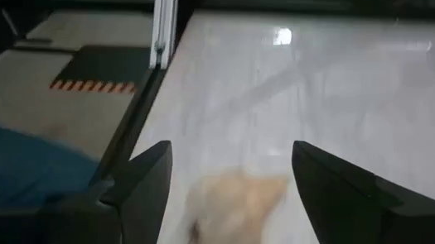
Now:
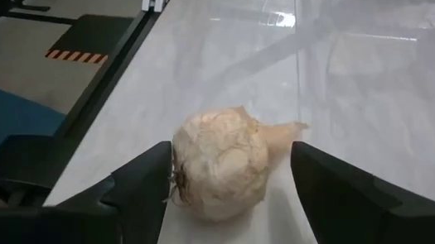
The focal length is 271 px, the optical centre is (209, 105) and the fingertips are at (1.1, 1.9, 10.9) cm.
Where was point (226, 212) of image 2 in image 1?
out of view
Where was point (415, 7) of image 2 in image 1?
[391, 47]
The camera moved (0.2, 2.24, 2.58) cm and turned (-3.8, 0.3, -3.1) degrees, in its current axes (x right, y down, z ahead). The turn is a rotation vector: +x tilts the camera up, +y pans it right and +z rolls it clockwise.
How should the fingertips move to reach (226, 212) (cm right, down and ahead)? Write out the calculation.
In image 1: out of view, so can't triangulate
Depth by eye ≈ 9.0 cm
Right of the camera = (x - centre x) · depth / focal length = (226 - 209) · 9.0 / 271 = 0.6 cm
Down from the camera = (y - centre y) · depth / focal length = (212 - 105) · 9.0 / 271 = 3.6 cm
Offset = (right, down, depth) - fingertips = (0.6, 3.6, 9.0) - (1.1, 1.9, 10.9) = (-0.5, 1.7, -1.9) cm
Between the fingers? yes
